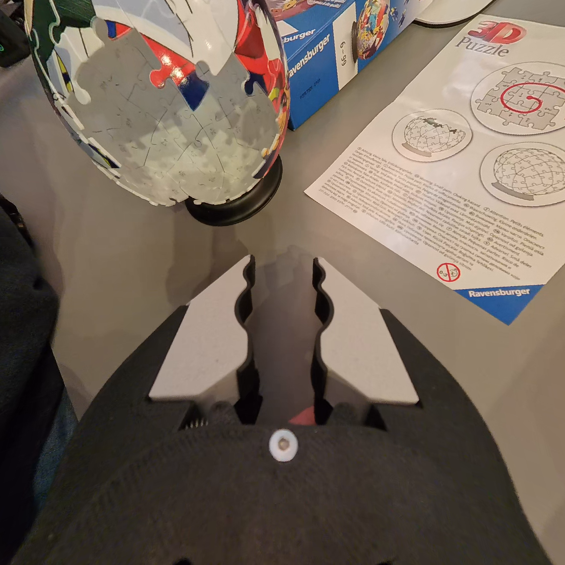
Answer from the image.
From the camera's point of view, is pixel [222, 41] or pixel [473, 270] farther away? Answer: pixel [473, 270]
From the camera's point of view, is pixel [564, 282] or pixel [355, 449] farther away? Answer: pixel [564, 282]
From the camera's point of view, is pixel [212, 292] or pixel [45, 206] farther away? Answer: pixel [45, 206]
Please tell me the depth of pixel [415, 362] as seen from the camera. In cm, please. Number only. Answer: 7.2
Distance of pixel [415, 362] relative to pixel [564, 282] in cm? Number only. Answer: 12.0
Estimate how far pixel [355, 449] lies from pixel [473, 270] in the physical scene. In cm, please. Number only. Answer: 13.5
